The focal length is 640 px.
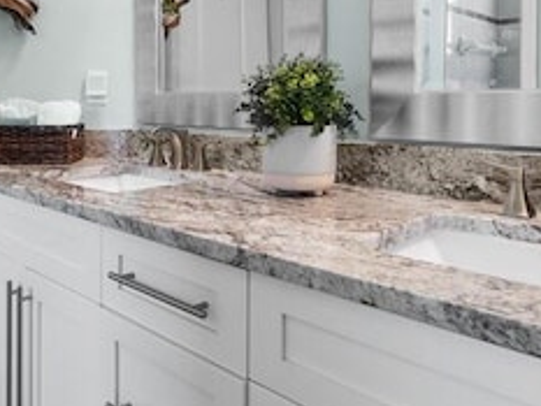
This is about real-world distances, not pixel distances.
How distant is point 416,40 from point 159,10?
3.60ft

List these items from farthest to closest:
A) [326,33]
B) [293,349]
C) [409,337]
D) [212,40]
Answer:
[212,40] > [326,33] > [293,349] > [409,337]

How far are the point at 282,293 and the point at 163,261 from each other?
281 mm

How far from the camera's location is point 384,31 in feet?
4.91

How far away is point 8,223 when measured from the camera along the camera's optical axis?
1594 millimetres

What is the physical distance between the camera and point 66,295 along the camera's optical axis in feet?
4.53

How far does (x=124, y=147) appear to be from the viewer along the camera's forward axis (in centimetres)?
234

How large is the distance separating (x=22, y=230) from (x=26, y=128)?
0.60 metres

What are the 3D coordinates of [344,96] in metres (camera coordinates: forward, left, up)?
(1.56, -0.18, 0.27)

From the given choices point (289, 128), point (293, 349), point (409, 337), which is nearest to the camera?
point (409, 337)

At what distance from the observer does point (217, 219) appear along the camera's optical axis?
3.79 ft

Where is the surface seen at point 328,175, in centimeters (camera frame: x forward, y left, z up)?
(143, -12, 7)

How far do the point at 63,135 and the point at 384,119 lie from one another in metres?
1.10

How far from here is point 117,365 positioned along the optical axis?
1.25 m

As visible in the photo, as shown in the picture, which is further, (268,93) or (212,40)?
(212,40)

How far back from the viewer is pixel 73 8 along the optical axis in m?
2.27

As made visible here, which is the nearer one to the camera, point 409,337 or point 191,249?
point 409,337

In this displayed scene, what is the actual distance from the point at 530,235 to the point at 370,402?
1.53ft

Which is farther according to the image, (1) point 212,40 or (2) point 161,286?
(1) point 212,40

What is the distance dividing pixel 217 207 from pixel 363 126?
0.50m

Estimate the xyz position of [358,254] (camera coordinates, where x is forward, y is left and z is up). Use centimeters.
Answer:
(91, -12, -6)

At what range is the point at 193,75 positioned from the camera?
2.10 metres

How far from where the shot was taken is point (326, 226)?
110 cm
